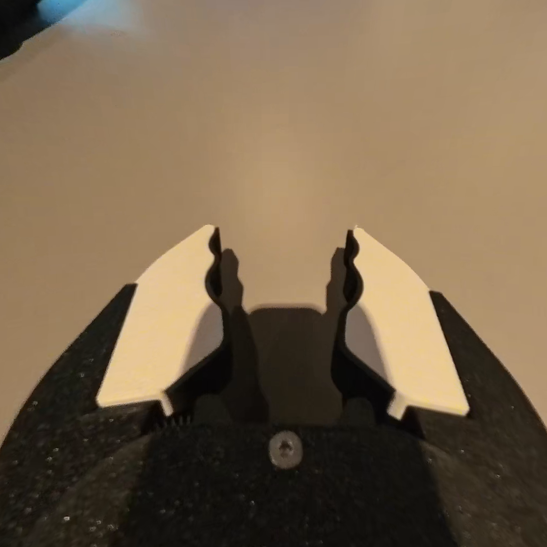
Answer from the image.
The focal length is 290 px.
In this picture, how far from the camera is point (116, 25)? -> Point (116, 25) sits 11.8 inches from the camera.
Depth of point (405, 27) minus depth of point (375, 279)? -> The depth gap between point (375, 279) and the farther point (405, 27) is 5.7 inches.
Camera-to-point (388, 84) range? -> The distance from the camera to point (388, 84) comes out to 8.5 inches.
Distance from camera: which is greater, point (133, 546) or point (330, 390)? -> Of point (133, 546) and point (330, 390), the one with the larger depth is point (330, 390).
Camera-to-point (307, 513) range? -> Measured from the camera, point (307, 513) is 1.8 inches away.
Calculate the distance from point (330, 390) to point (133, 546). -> Point (133, 546) lies at a distance from point (330, 390) of about 4.6 inches.
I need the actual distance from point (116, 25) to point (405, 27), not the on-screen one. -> The straight-line distance between point (116, 25) and point (405, 27) is 11.9 inches.
